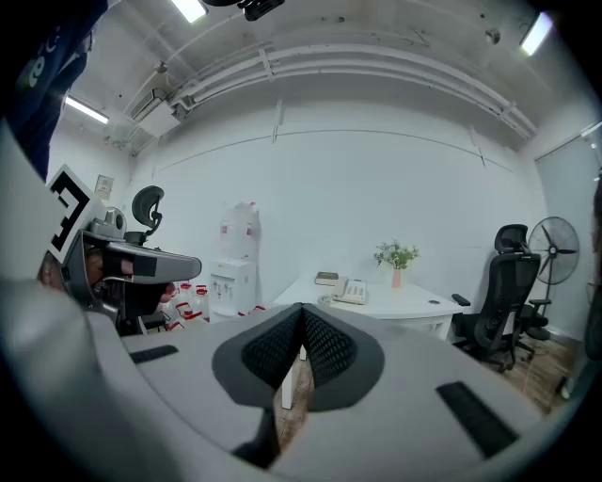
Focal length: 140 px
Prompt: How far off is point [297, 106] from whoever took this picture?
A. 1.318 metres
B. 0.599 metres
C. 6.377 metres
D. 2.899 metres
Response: A. 1.318 metres

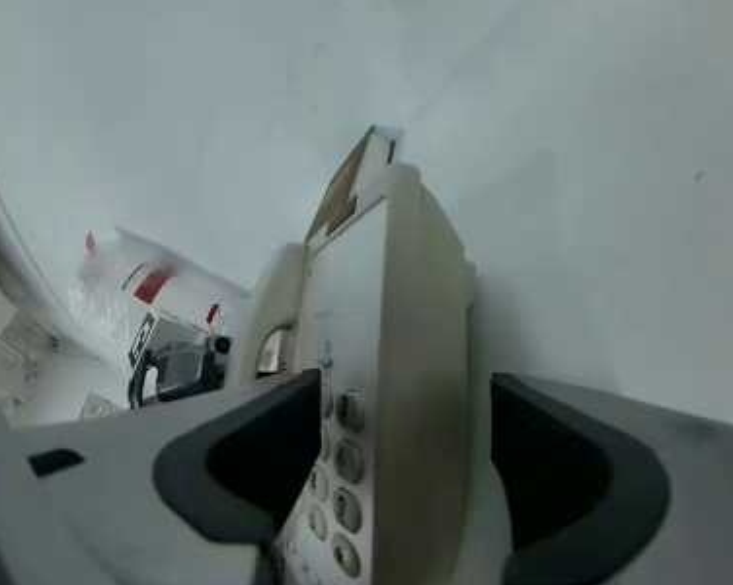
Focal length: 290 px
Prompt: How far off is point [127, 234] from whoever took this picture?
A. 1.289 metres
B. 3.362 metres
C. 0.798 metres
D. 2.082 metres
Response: C. 0.798 metres

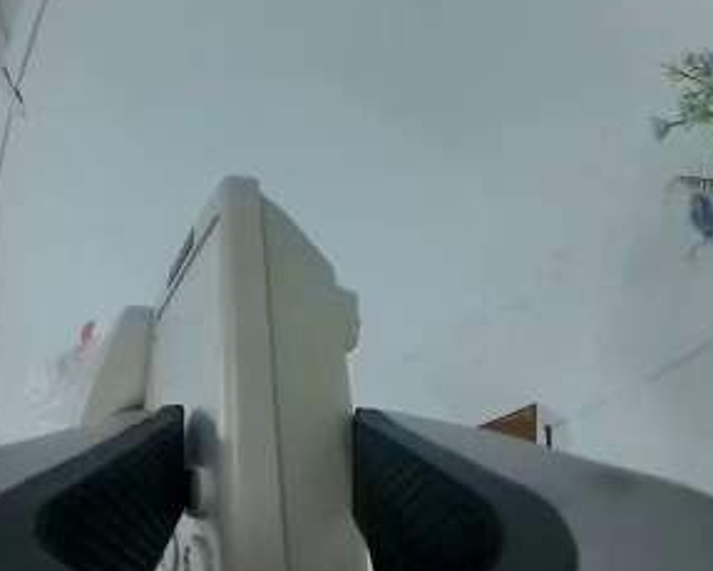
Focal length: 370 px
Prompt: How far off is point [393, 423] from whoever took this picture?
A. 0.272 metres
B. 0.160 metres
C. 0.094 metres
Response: C. 0.094 metres

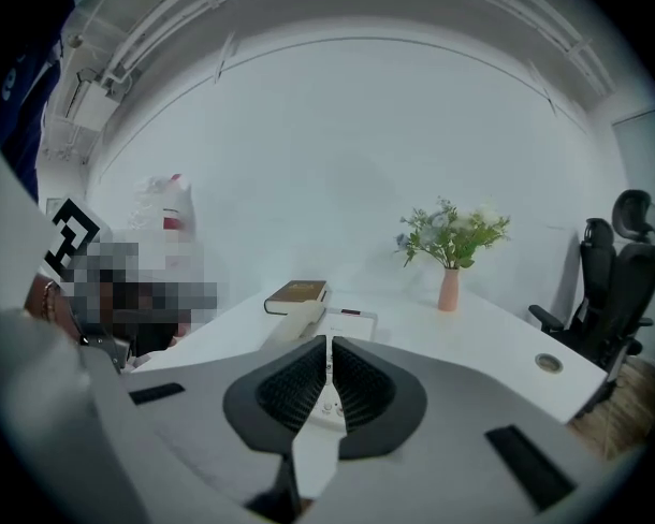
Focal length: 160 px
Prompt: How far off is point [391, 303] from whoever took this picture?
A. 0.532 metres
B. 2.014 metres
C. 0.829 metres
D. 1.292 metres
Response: A. 0.532 metres

